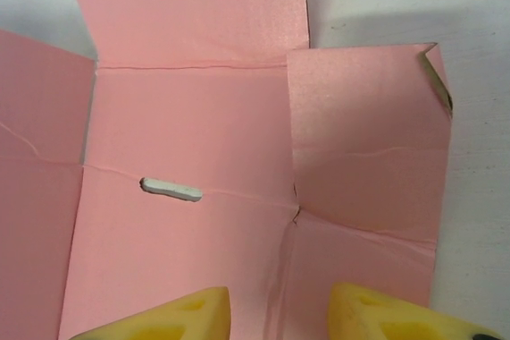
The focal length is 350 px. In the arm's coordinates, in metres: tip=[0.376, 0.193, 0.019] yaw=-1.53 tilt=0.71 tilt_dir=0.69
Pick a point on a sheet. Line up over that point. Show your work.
Sheet: pixel (193, 130)
Spot straight below the gripper: (279, 298)
Offset right in the picture ≈ -0.029 m
Offset up in the picture ≈ 0.048 m
Picture right, in the arm's axes = (cos(yaw), sin(yaw)) = (cos(-1.53), sin(-1.53)) = (0.041, -0.999)
Picture up, in the arm's axes = (-sin(yaw), cos(yaw)) = (0.999, 0.041)
Move = offset right × picture right + offset up × picture up = -0.029 × (0.041, -0.999) + 0.048 × (0.999, 0.041) = (0.047, 0.031) m
New position = tip + move = (0.376, 0.193) + (0.047, 0.031) = (0.423, 0.224) m
Length of the move = √(0.047² + 0.031²) = 0.056 m
Already lined up (within 0.02 m)? 0.056 ≥ 0.02, so no
